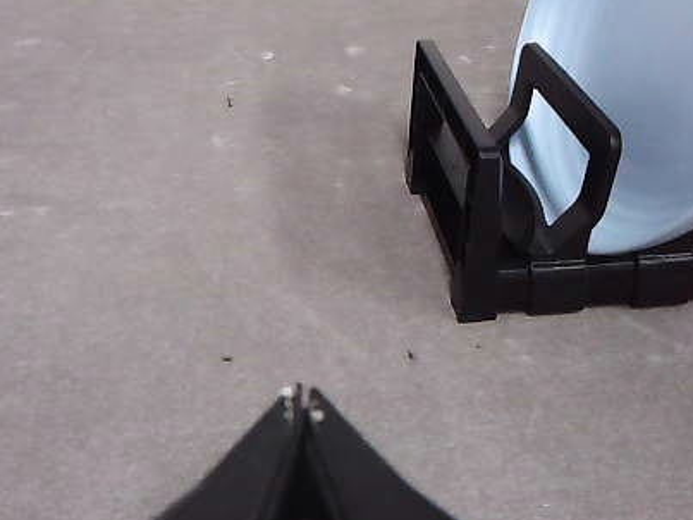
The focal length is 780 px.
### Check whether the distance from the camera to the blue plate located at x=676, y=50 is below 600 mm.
yes

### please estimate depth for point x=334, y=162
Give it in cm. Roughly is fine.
43 cm

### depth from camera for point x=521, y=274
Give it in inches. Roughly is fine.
13 in

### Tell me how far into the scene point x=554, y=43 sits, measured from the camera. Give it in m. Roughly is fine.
0.41 m

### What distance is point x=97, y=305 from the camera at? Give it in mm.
326 mm

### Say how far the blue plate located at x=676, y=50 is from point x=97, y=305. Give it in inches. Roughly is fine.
11 in

